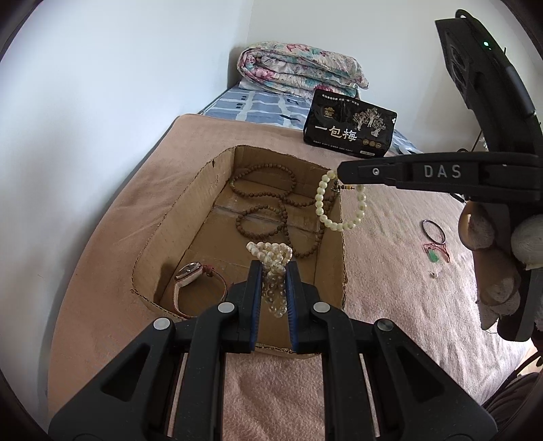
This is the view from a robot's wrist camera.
Query: what is distance of the open cardboard box @ (x=170, y=234) to the camera
(Unit: mm) Digits only.
Result: 197
Query: distance camera the red strap @ (x=197, y=275)
(Unit: mm) Digits only.
Result: 191
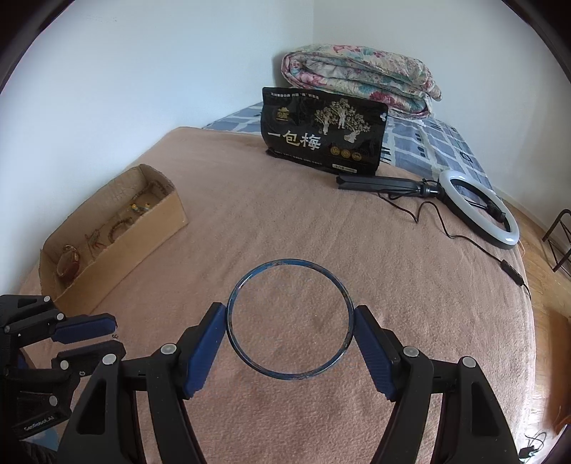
Query: what is distance of the pink blanket @ (x=285, y=221) to the camera
(Unit: mm) Digits only.
Result: 309
Query: distance camera the folded quilt @ (x=360, y=80)
(Unit: mm) Digits only.
Result: 737
